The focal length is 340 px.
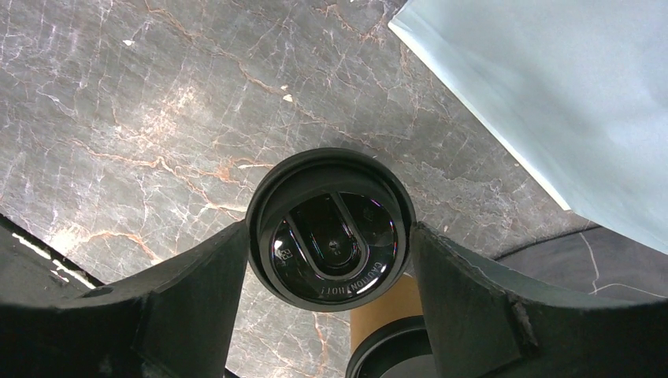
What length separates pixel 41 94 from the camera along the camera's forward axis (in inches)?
9.04

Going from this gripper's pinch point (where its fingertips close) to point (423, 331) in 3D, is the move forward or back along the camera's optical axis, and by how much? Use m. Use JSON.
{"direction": "forward", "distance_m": 0.046}

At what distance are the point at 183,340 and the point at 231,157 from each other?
0.182 meters

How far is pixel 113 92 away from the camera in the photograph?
0.764ft

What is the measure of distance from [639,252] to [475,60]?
0.714ft

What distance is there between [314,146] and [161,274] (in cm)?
17.8

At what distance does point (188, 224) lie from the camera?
0.864 ft

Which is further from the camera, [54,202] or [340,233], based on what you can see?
[54,202]

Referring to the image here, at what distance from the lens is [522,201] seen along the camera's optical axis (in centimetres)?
28.0

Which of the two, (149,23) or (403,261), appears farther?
(149,23)

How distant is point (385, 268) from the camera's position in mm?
168

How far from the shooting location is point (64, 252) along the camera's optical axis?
0.859 ft

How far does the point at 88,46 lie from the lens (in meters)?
0.224

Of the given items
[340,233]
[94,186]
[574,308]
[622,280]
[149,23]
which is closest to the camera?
[574,308]

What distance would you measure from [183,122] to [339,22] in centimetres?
13.0

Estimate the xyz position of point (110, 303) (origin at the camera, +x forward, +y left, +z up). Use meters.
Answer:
(0.061, 0.040, -0.021)

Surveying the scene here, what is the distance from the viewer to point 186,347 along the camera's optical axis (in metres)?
0.086

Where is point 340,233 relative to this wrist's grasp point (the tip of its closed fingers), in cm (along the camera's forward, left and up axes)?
(1.1, -0.6, -0.4)

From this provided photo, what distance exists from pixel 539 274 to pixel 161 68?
341mm

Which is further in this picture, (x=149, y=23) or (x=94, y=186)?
(x=94, y=186)

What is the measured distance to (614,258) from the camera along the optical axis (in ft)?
0.926

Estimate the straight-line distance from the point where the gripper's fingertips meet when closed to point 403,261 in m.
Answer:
0.047

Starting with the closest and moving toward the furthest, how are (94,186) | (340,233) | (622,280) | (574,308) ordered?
(574,308), (340,233), (94,186), (622,280)

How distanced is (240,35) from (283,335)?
24.3 centimetres

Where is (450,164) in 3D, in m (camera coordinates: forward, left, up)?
(0.266, -0.093, 0.020)

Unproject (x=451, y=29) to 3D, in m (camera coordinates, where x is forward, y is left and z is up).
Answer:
(0.233, -0.082, 0.111)

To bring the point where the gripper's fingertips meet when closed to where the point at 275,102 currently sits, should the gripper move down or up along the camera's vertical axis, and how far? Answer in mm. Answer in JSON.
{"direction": "up", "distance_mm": 79}
